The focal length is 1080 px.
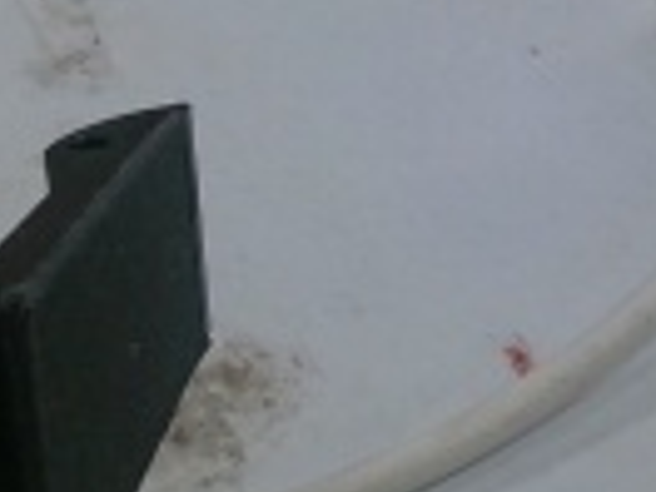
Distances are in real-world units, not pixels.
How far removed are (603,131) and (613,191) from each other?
19 millimetres

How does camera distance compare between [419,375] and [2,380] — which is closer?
[2,380]

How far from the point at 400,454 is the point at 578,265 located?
0.176ft

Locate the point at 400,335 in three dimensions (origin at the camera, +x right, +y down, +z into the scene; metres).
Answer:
(0.013, 0.016, 0.192)

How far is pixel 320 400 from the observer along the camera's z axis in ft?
0.61

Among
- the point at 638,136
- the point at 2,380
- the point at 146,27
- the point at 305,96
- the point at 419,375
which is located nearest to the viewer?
the point at 2,380

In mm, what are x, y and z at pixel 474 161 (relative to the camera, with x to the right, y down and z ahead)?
(31, -18, 222)

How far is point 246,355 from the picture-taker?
0.19 m

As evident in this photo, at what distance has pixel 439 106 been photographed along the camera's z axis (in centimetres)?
23.6

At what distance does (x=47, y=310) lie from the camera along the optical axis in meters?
0.08

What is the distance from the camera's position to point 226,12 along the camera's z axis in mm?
272

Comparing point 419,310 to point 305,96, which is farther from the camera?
point 305,96

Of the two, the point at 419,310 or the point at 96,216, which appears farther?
the point at 419,310

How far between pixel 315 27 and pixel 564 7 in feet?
0.20

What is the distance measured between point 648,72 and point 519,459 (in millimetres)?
107

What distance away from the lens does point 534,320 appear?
0.19 m

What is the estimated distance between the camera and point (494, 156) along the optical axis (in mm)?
223

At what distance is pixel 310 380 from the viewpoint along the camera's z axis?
0.616ft

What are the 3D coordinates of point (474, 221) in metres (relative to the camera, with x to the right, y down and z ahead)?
(0.029, -0.005, 0.209)

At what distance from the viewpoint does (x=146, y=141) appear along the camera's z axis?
97 mm

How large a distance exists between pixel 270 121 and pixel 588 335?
0.305 ft

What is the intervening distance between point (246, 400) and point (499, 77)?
9.8 centimetres

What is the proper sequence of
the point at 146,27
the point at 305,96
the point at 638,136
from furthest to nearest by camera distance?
the point at 146,27, the point at 305,96, the point at 638,136
